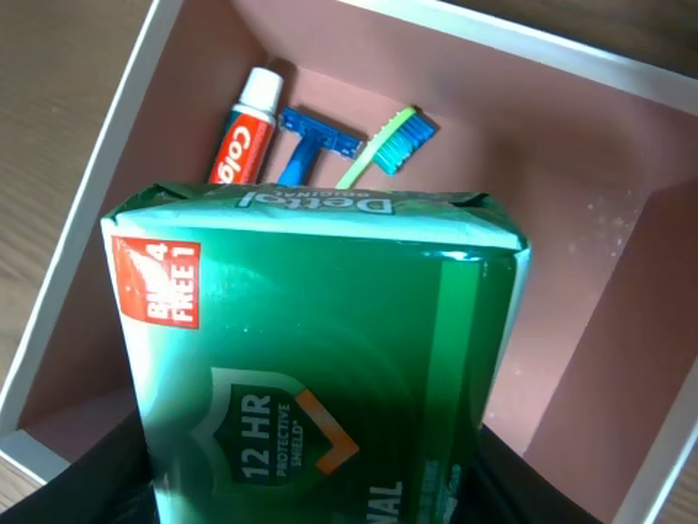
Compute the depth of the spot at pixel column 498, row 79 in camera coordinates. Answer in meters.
0.163
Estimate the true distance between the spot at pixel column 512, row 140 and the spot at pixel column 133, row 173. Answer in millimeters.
163
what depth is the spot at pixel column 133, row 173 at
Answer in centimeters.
17.1
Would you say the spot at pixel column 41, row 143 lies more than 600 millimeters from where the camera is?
No.
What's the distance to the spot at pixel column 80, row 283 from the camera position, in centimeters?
16.7
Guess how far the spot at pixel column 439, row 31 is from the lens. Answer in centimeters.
14.5
